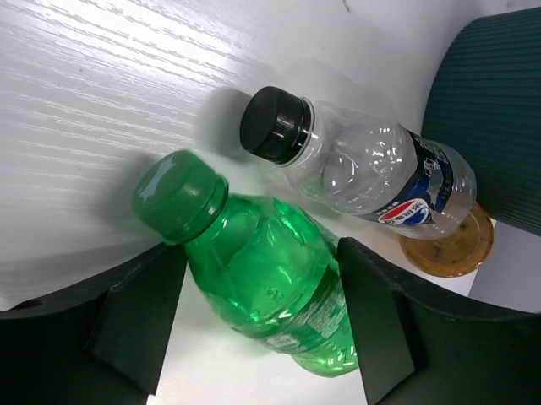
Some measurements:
[INFO] distance camera to point [398, 313]: 78 millimetres
[INFO] the dark label at [433, 173] compared to point [79, 35], nearer: point [79, 35]
[INFO] farthest of the green bottle at [270, 279] and point [370, 94]: point [370, 94]
